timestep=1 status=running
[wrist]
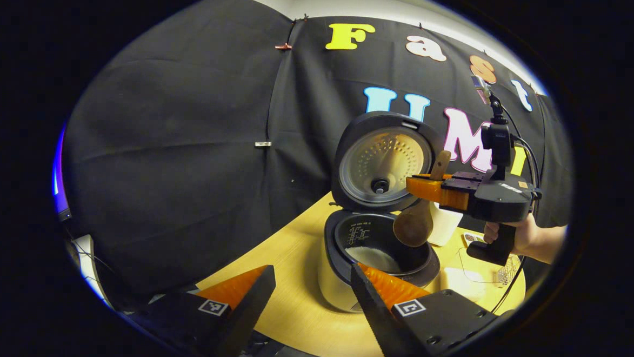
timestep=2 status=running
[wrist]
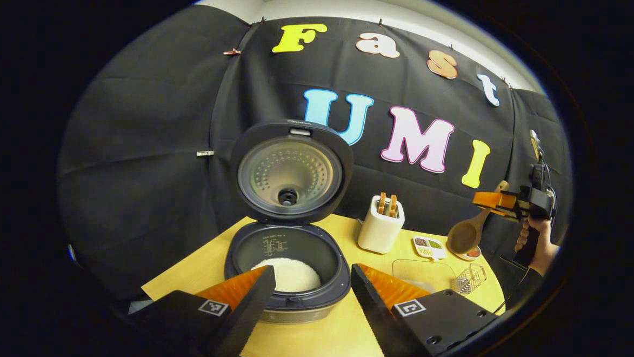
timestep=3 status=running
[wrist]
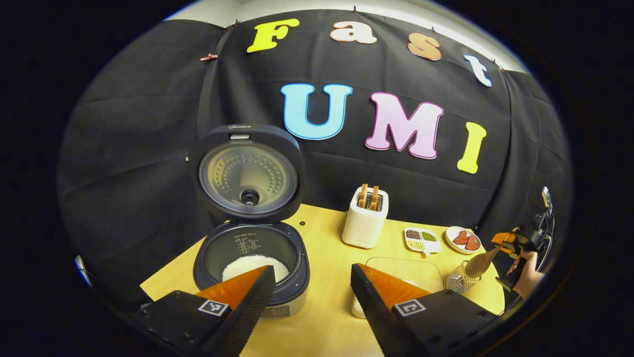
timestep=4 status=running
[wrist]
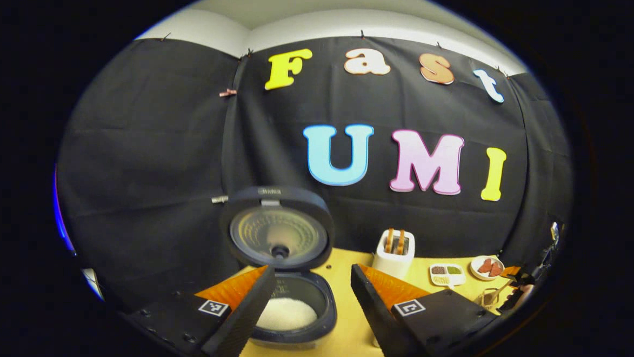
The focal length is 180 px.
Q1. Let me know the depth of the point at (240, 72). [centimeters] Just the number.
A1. 94.5

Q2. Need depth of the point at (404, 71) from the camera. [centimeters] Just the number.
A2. 62.7

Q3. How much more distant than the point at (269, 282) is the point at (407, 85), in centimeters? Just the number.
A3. 52.1

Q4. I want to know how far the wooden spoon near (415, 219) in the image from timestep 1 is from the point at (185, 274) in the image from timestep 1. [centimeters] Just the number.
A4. 96.7

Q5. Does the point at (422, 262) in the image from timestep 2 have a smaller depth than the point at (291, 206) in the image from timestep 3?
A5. nope

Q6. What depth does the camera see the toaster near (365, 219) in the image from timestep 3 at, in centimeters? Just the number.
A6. 49.2

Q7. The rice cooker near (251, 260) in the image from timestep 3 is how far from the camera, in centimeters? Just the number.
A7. 37.6

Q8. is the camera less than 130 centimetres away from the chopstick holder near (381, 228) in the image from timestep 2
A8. yep

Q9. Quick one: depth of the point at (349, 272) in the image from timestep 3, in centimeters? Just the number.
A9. 41.8

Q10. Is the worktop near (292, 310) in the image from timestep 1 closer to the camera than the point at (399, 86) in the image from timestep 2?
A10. yep

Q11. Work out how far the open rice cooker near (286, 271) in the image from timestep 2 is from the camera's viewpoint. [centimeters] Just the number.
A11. 34.4

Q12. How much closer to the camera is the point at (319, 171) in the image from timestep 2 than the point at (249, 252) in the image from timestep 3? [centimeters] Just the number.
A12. 5.5

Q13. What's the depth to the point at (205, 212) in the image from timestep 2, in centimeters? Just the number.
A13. 85.0

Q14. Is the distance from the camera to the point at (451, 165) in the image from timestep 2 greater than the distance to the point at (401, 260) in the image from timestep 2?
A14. yep

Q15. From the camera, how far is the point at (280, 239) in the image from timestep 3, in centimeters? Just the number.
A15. 36.6

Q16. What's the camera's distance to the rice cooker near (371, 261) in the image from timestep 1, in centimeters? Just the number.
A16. 35.4

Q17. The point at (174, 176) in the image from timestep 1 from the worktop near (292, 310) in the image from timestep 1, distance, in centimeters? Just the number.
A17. 63.7

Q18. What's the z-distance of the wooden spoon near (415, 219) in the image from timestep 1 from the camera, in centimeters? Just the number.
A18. 29.0

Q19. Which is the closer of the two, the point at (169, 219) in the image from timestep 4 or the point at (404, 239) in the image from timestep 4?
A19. point at (404, 239) in the image from timestep 4

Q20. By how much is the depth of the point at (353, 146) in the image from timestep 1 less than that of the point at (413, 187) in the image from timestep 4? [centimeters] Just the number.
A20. 37.4

